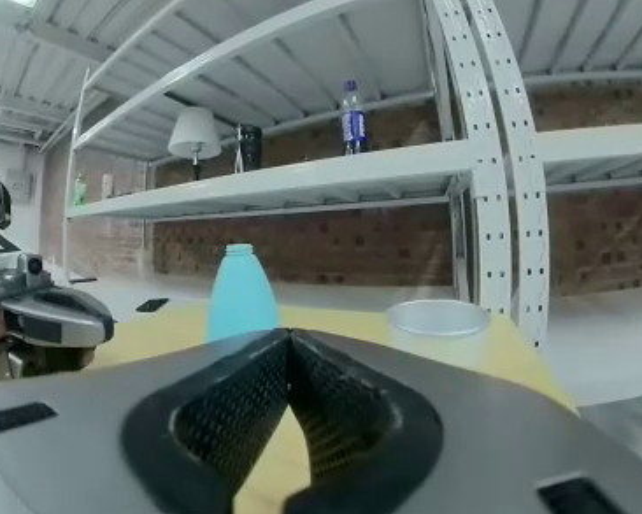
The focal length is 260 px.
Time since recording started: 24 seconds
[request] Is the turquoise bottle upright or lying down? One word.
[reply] Upright
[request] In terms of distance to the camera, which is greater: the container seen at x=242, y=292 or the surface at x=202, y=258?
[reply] The surface at x=202, y=258.
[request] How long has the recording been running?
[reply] The recording has been running for 24 seconds.
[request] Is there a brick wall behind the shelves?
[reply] Yes, there is.
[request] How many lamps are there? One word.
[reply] One
